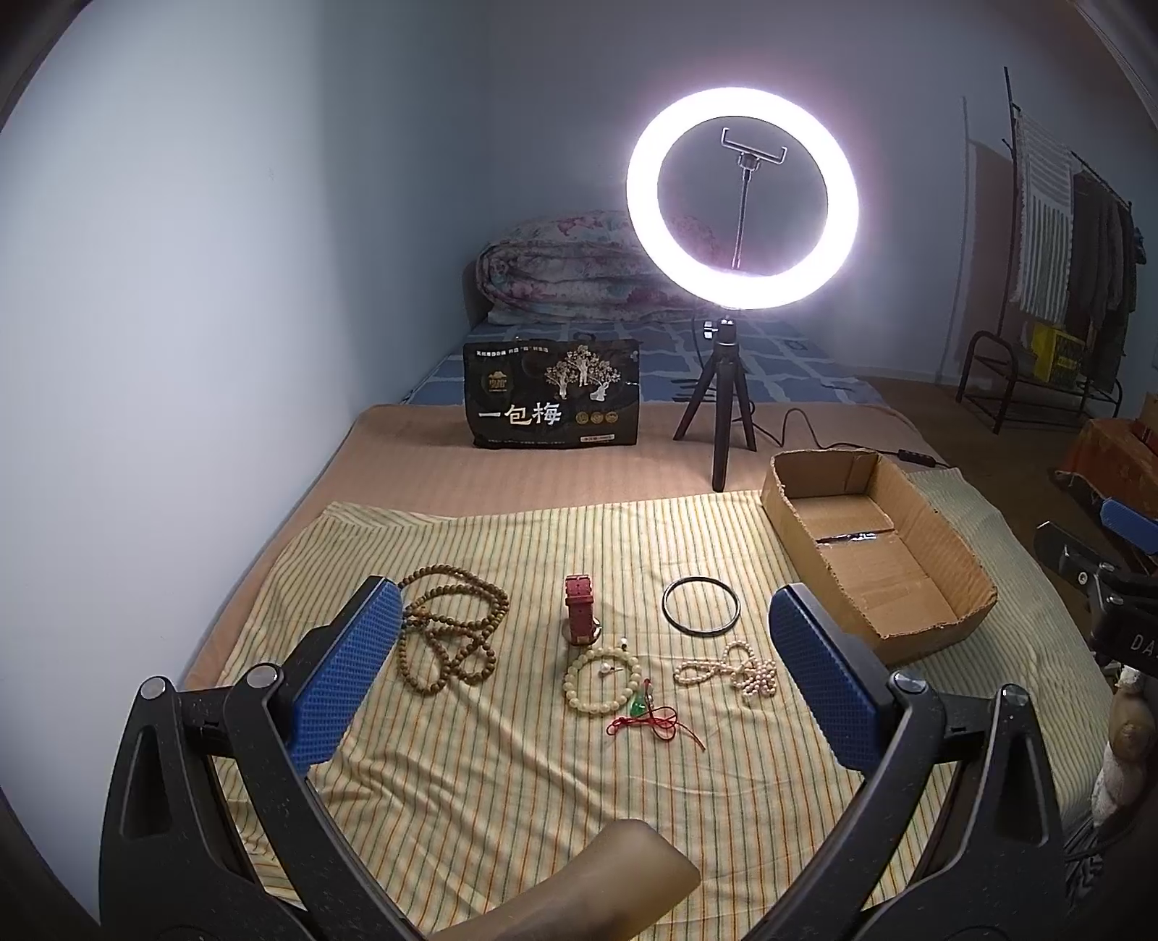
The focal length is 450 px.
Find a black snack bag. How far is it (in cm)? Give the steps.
Location: (533, 393)
Endpoints: (465, 393), (638, 393)
Size in the image = 638 - 465 = 173 px
True size ~ 23.1 cm
Depth = focal length * true size / size in the image = 450 * 23.1 / 173 = 60.1 cm
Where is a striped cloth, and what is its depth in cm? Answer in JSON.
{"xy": [464, 795], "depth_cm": 22.6}
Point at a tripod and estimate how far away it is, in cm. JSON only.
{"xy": [721, 367], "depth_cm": 50.8}
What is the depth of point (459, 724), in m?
0.276
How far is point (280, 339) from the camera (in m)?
0.464
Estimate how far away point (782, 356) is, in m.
1.003
